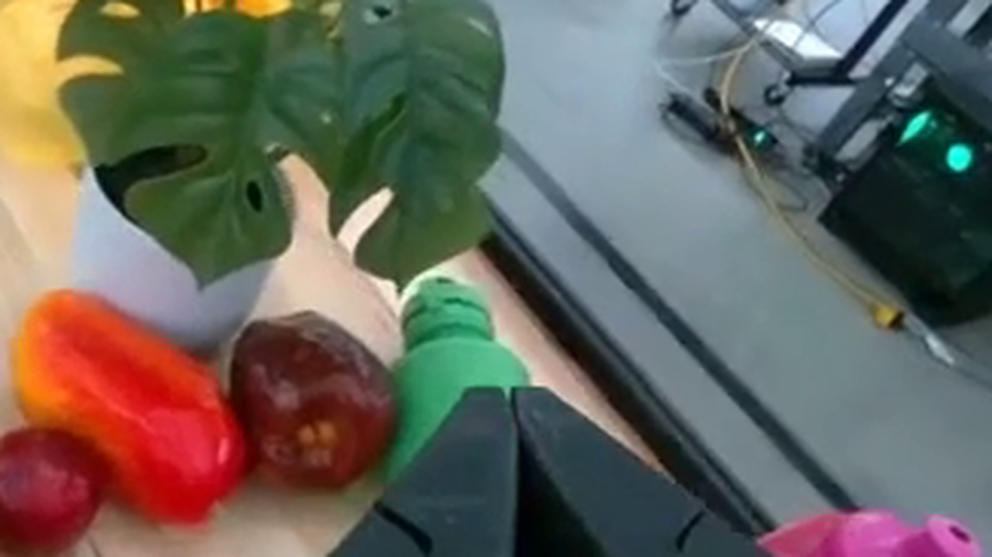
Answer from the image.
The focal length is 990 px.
Q: How much is the width of the waxy red-orange pepper?
A: ~5.0 centimetres.
Q: How long is the waxy red-orange pepper from one end to the other?
A: ~10.9 centimetres.
Q: I'd like the distance from the camera to the waxy red-orange pepper.
A: ~39.1 centimetres.
